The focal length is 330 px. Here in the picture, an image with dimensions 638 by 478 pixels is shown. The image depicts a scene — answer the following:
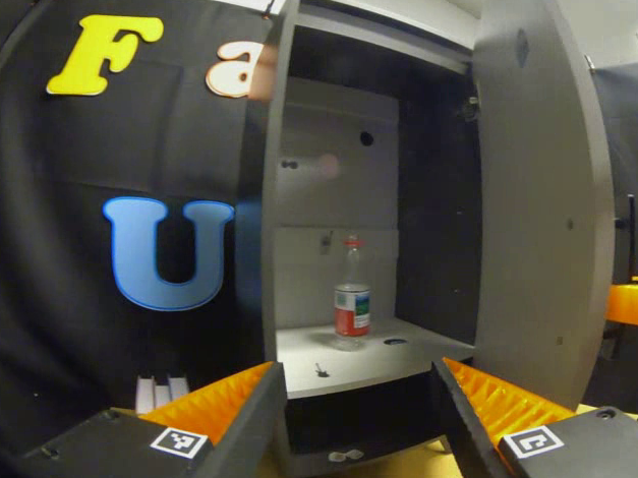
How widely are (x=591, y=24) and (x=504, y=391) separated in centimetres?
179.3

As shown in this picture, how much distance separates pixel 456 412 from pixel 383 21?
0.621 m

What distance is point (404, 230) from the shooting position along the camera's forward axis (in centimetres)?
73.9

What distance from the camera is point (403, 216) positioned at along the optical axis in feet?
2.441

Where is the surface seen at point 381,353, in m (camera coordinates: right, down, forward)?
(0.101, 0.227, 0.525)

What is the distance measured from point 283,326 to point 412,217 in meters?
0.397

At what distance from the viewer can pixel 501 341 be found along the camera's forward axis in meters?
0.440

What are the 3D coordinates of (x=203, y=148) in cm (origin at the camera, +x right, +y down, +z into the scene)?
(-30.4, -25.4, 77.0)

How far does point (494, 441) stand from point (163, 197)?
2.634 ft

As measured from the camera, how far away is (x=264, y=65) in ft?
1.581

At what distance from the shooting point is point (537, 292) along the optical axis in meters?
0.383

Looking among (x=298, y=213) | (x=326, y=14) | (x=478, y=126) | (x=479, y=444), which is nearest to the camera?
(x=479, y=444)

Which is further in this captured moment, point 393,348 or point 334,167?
point 334,167

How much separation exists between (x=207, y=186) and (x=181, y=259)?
0.214 meters

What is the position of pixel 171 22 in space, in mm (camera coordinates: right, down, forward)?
(-489, -728, 715)

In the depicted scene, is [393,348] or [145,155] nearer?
[393,348]

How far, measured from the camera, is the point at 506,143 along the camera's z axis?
431mm

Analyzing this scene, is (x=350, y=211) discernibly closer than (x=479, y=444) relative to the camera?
No

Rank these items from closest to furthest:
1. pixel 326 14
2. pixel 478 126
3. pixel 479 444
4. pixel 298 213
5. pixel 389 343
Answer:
1. pixel 479 444
2. pixel 326 14
3. pixel 478 126
4. pixel 389 343
5. pixel 298 213

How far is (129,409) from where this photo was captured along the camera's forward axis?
665 mm

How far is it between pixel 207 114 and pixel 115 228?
16.08 inches

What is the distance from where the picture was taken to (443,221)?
0.603 meters

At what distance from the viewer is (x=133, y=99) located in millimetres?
684
